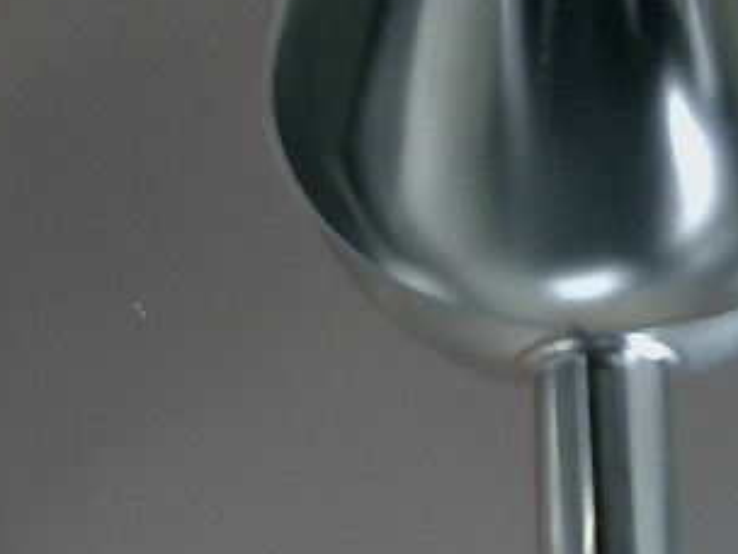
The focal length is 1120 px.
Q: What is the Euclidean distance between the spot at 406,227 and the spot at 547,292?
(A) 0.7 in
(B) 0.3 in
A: (A)
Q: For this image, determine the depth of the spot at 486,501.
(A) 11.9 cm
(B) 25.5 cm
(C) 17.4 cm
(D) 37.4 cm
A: (D)
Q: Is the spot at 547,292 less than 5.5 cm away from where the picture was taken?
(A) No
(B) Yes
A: (A)
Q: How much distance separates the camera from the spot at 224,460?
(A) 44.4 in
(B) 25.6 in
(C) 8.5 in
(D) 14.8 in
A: (D)
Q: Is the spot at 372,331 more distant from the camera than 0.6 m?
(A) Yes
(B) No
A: (B)
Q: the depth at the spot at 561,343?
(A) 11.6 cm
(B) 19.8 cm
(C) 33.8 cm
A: (A)
